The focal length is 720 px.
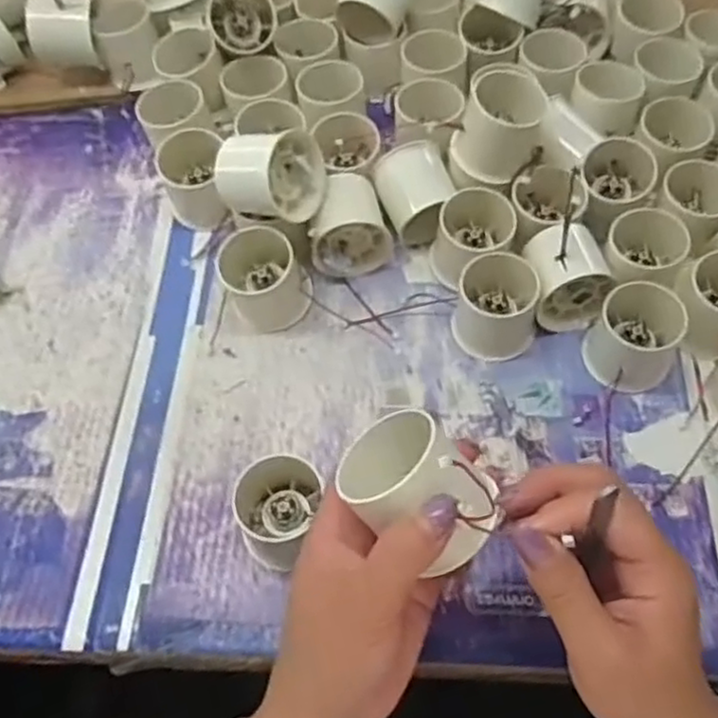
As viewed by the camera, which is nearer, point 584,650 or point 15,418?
point 584,650

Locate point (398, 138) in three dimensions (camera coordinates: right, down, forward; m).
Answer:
(0.031, -0.163, 0.544)

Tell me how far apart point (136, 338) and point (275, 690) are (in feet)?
0.954

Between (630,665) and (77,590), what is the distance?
1.025 ft

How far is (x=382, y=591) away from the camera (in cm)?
27.5

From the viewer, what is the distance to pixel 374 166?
0.511 metres

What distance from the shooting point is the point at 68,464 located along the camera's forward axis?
0.470 m

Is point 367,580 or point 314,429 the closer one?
point 367,580

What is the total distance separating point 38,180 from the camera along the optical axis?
601mm

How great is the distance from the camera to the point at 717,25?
0.571 m

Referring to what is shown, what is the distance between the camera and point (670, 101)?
52.9 centimetres

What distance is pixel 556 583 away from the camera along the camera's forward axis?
282 millimetres

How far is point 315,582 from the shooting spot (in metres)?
0.297

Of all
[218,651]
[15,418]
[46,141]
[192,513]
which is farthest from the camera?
[46,141]

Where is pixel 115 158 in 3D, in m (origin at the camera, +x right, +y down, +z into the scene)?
(-0.196, -0.160, 0.598)

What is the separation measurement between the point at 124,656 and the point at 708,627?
32.7 centimetres

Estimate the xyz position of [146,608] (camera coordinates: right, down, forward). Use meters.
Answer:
(-0.122, 0.146, 0.416)

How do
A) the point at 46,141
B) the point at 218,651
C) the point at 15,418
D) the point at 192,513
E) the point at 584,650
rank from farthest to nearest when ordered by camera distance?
the point at 46,141 > the point at 15,418 > the point at 192,513 > the point at 218,651 > the point at 584,650

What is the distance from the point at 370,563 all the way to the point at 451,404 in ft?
0.661

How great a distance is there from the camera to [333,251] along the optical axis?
507 millimetres

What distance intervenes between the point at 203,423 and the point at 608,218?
0.303 m

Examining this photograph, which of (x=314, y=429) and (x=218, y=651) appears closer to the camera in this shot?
(x=218, y=651)
